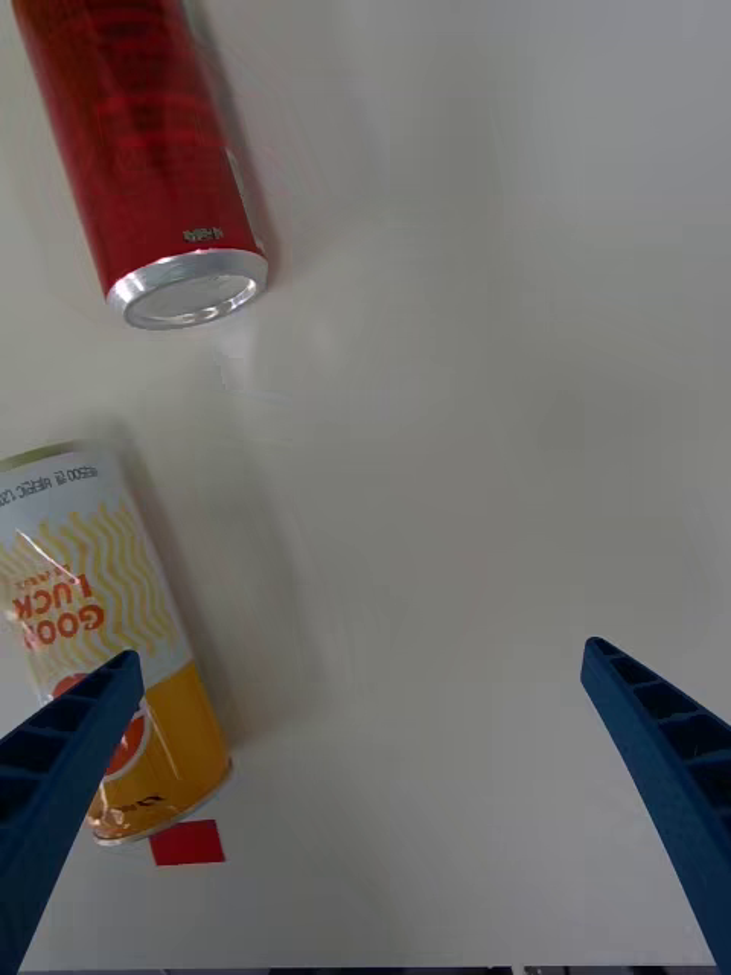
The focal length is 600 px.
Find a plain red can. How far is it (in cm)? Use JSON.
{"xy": [142, 160], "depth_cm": 16.6}
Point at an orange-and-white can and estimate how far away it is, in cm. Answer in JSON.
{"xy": [107, 639], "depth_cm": 19.3}
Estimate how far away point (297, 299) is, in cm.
21.1
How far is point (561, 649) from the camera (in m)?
0.20
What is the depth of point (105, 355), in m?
0.23
